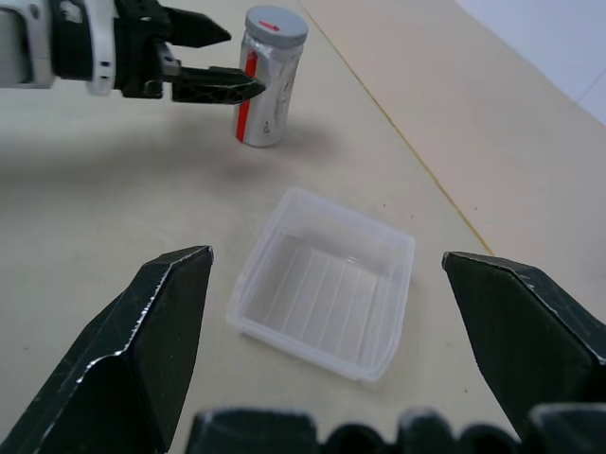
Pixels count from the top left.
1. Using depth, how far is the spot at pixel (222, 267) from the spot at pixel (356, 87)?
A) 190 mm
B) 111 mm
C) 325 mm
C
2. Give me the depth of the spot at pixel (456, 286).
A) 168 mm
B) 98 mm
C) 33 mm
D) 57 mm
B
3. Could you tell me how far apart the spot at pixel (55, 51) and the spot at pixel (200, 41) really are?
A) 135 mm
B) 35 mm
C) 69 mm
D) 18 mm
A
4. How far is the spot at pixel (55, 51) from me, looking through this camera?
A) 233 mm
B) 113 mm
A
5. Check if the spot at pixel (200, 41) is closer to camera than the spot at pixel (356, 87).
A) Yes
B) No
A
